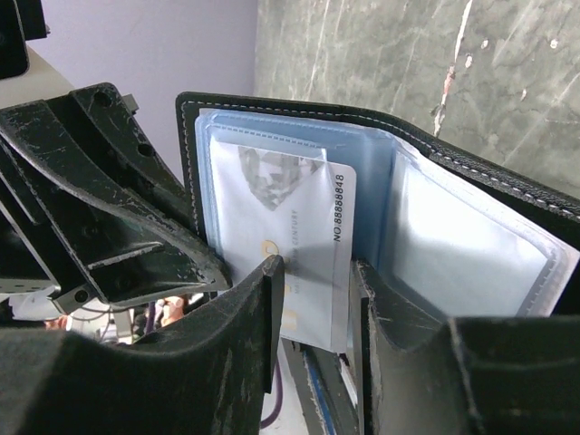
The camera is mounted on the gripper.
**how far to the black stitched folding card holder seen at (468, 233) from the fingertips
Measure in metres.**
Something like 0.060m.

